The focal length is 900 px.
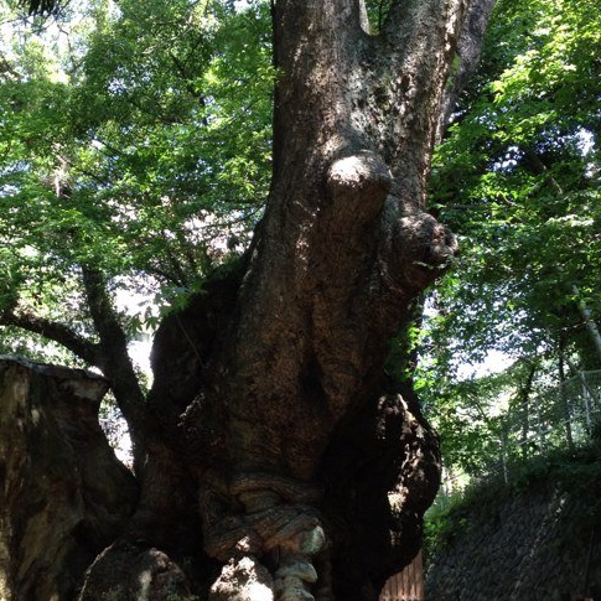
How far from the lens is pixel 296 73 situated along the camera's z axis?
7.78 m

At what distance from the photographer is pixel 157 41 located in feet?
37.5

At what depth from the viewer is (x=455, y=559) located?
620 inches

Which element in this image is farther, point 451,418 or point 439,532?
point 439,532

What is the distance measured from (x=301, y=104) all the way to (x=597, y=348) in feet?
22.7

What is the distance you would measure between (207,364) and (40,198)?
329 centimetres

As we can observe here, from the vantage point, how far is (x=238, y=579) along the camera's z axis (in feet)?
23.7

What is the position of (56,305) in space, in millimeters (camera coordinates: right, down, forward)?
(-3043, 61, 11135)

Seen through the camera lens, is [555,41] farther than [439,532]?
No

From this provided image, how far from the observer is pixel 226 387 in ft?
25.4

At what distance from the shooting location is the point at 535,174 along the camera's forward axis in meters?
13.5

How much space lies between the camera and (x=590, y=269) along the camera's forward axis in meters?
8.25

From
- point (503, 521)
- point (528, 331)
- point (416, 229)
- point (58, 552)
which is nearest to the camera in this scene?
point (416, 229)

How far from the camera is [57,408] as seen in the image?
9.10m

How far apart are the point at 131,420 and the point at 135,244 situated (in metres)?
2.14

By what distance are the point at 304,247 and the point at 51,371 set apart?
3.37 meters

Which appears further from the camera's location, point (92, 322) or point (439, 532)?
point (439, 532)

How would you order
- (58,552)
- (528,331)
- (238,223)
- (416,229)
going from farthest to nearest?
(528,331)
(238,223)
(58,552)
(416,229)

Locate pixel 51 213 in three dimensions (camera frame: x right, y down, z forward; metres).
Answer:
(-2.72, -0.95, 9.75)

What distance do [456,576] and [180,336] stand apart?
8859 mm

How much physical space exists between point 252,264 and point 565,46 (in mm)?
3579

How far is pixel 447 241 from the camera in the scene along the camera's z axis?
7.06 meters

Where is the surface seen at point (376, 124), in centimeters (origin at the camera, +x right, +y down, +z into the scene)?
(65, -152, 775)
